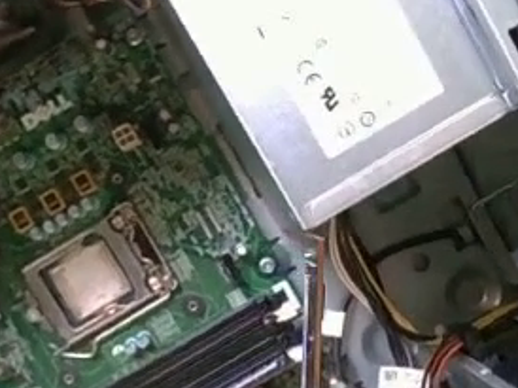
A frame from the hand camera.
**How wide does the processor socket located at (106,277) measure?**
0.066 m

